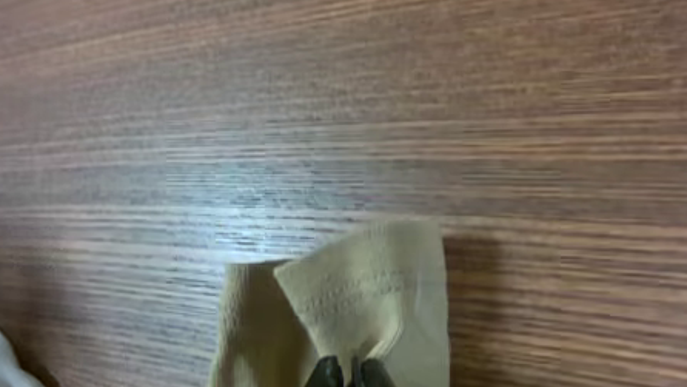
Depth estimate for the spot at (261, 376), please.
around 4.8 inches
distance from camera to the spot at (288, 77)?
around 5.8 inches
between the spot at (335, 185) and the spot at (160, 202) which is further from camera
the spot at (160, 202)
